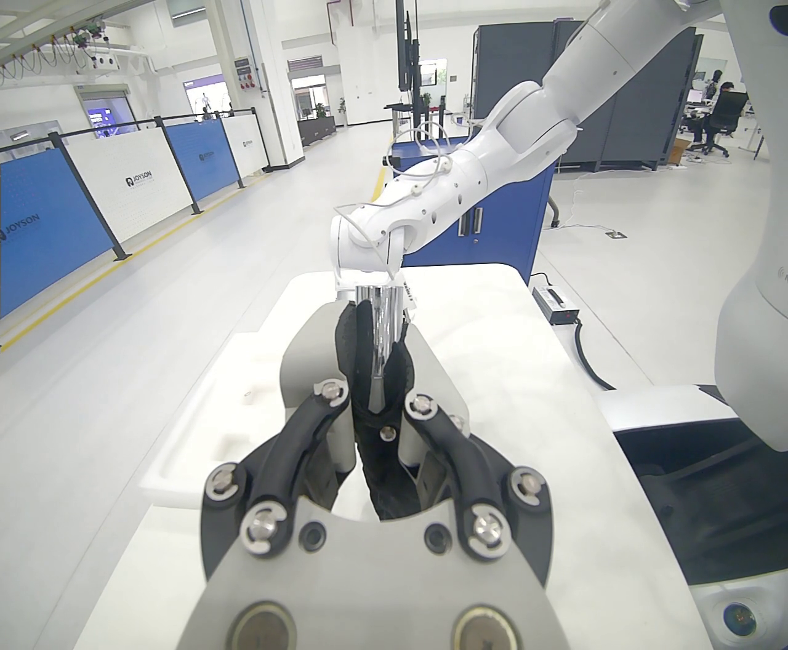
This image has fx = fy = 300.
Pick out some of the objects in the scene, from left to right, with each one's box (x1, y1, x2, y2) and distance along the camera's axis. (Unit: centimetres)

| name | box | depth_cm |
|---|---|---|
| white barrier panel | [68, 128, 191, 242] | 306.5 |
| blue barrier panel | [167, 119, 238, 200] | 399.1 |
| white barrier panel | [222, 114, 268, 178] | 481.5 |
| dark gray cabinet | [297, 116, 336, 146] | 627.3 |
| blue metal cabinet | [393, 143, 554, 282] | 125.9 |
| dark gray cabinet | [471, 20, 702, 171] | 345.7 |
| cardboard box | [667, 138, 693, 165] | 365.9 |

